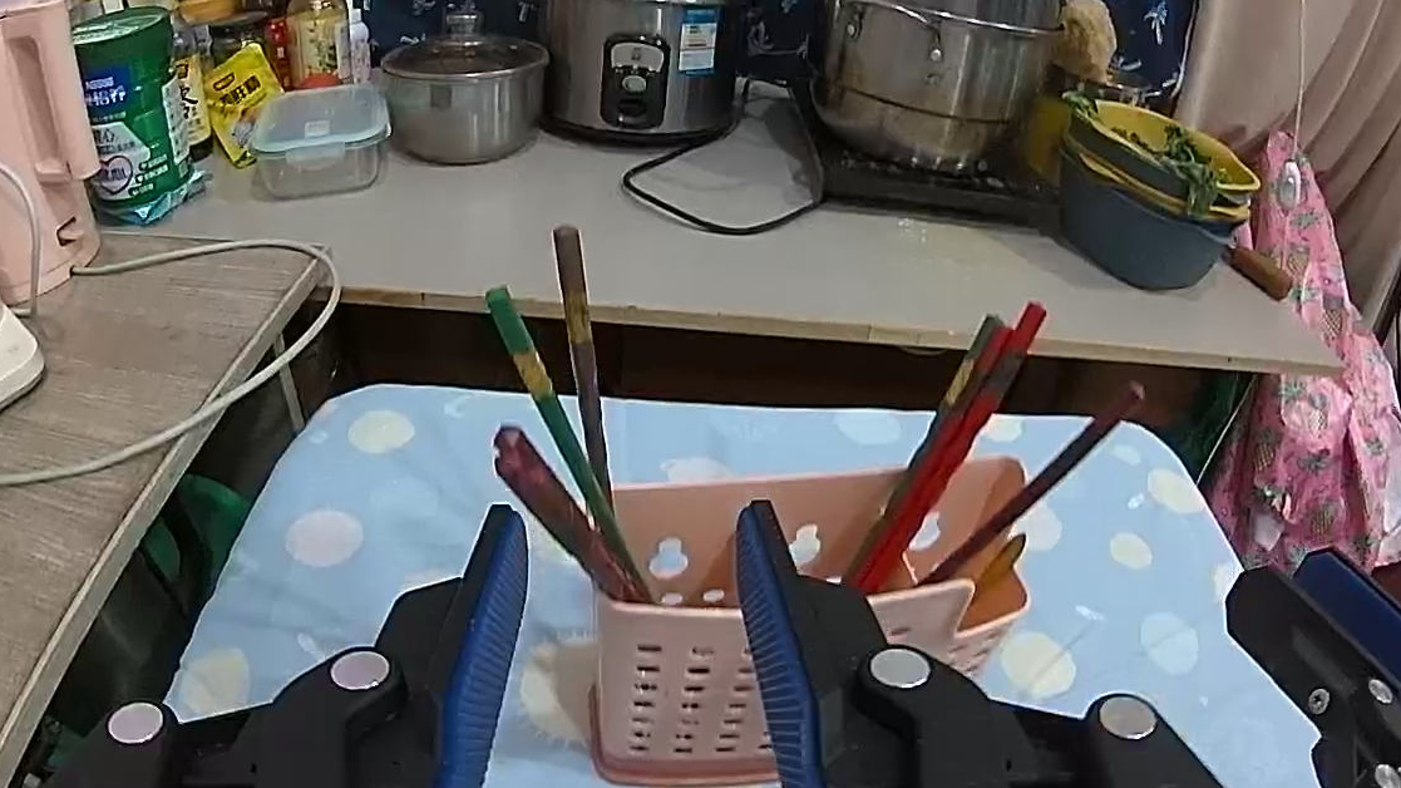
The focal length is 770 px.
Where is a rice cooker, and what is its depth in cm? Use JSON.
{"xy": [637, 33], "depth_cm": 78.7}
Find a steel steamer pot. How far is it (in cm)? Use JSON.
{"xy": [940, 9], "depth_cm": 66.4}
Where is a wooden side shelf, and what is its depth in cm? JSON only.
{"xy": [58, 447], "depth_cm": 38.6}
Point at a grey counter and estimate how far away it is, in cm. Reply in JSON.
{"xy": [750, 249], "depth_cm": 69.2}
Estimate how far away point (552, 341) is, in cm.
64.3
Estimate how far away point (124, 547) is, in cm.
34.2
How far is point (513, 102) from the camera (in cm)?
80.3
